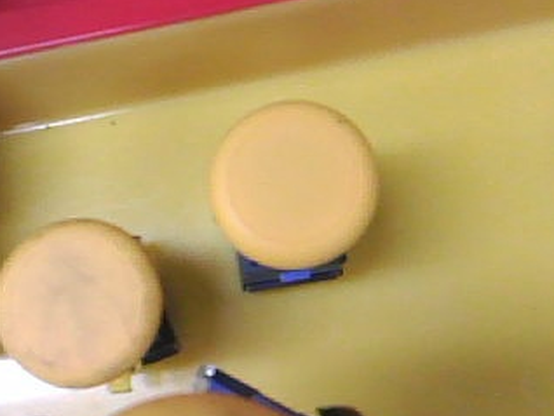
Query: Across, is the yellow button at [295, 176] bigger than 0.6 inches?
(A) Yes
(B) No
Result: (A) Yes
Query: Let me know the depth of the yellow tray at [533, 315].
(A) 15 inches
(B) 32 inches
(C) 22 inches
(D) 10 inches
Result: (D) 10 inches
